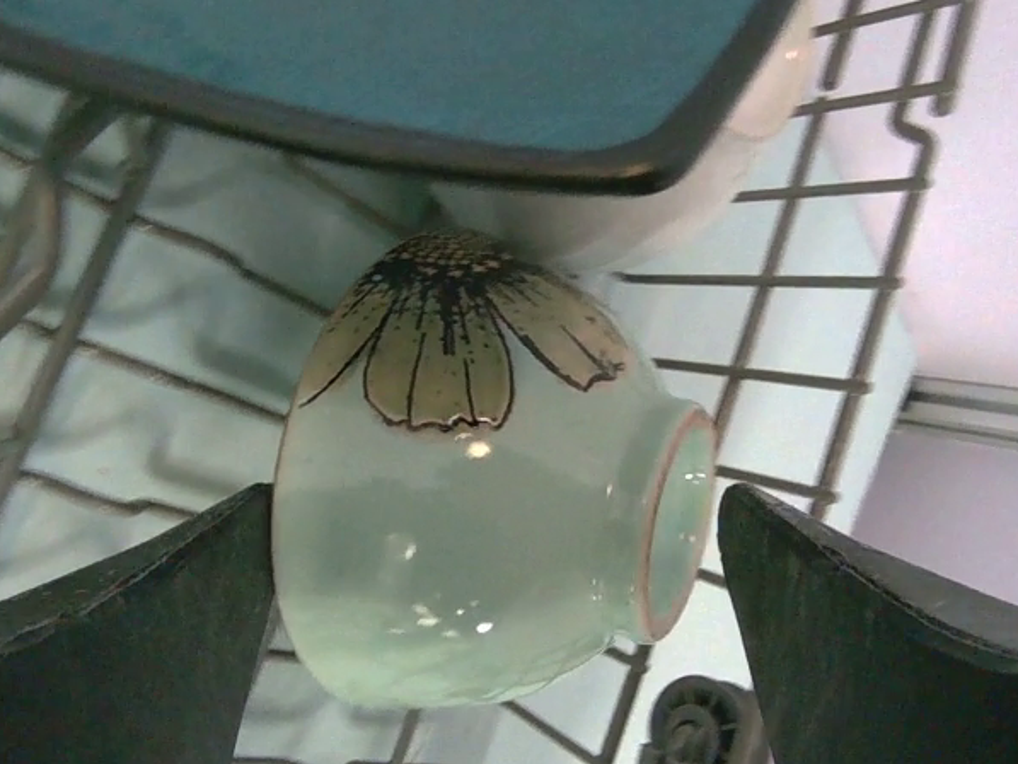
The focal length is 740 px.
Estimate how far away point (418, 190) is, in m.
0.200
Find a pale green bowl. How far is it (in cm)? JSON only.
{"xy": [497, 473], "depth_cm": 11.8}
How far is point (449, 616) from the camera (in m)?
0.118
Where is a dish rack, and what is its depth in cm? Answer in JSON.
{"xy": [14, 311], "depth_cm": 14.4}
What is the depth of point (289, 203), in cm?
17.8
